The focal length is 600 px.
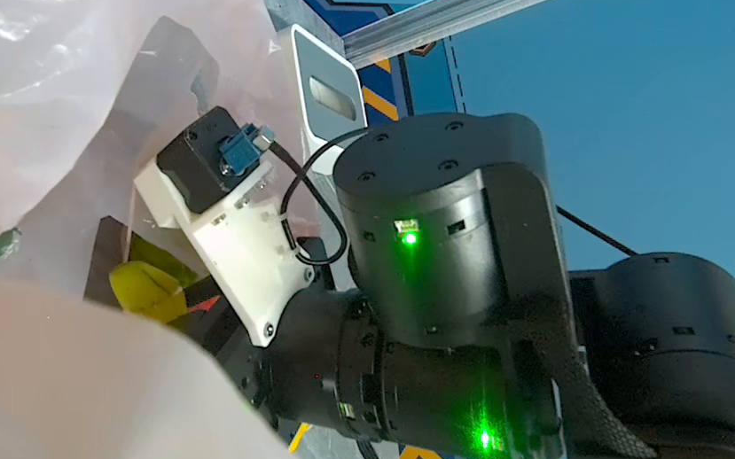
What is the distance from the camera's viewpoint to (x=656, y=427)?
0.210m

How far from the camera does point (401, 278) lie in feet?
0.676

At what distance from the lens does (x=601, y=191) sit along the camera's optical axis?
2.709 ft

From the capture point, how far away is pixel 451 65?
3.030ft

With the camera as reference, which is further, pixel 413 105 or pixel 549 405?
pixel 413 105

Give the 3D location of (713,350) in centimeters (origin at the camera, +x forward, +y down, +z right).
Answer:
(22.0, 3.5, 11.0)

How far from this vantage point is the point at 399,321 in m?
0.219

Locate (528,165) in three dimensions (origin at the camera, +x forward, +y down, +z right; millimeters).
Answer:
(189, -19, 47)

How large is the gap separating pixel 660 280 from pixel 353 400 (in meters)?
0.125

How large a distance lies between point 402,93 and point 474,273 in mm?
774

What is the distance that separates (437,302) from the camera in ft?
0.684

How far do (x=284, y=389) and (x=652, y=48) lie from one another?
0.746 meters

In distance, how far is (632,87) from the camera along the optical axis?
2.711 ft

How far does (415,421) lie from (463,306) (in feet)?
0.186

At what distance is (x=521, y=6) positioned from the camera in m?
0.888

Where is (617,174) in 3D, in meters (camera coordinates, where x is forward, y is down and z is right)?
(0.820, -0.071, 0.310)

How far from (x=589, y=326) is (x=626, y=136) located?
642 mm

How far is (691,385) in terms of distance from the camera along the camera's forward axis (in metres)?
0.209

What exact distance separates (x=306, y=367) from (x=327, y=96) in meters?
0.444
